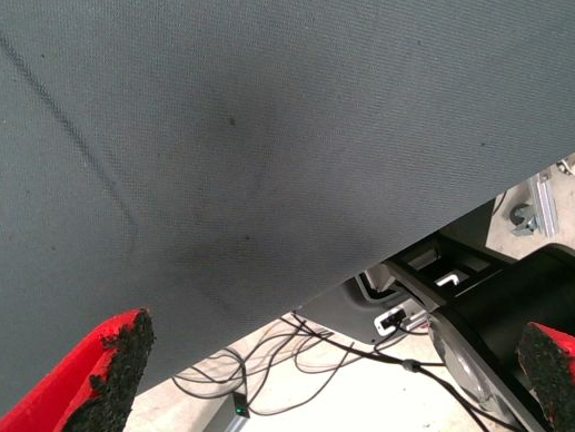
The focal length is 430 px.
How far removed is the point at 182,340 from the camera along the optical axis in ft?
0.603

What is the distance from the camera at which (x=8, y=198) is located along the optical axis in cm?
14.7

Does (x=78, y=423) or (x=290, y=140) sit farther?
(x=290, y=140)

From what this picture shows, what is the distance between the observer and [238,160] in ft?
0.529

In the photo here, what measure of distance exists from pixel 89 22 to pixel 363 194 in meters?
0.113

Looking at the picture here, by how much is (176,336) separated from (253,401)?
4.181 ft

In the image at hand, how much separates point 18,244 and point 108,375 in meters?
0.101

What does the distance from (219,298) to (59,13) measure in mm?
114

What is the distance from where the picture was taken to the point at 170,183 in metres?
0.158

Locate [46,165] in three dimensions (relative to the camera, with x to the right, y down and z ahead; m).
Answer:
(-0.081, -0.017, 0.146)

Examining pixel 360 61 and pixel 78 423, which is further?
pixel 360 61

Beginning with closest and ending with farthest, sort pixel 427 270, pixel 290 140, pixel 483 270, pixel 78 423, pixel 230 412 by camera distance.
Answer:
pixel 78 423
pixel 290 140
pixel 483 270
pixel 427 270
pixel 230 412

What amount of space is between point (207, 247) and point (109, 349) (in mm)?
92

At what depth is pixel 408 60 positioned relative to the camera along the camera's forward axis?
0.162m

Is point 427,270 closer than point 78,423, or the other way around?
point 78,423

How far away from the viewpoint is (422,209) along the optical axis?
18.8cm

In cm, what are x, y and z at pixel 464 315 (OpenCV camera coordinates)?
(19.3, 10.9, 46.4)

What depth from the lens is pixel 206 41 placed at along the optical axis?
14.4cm

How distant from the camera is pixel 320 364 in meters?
1.349

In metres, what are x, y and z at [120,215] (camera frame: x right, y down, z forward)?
(-0.061, 0.000, 0.158)

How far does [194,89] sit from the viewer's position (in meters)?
0.148

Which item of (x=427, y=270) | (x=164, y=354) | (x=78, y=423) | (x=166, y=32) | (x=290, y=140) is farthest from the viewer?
(x=427, y=270)

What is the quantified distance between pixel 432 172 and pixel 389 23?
62 millimetres
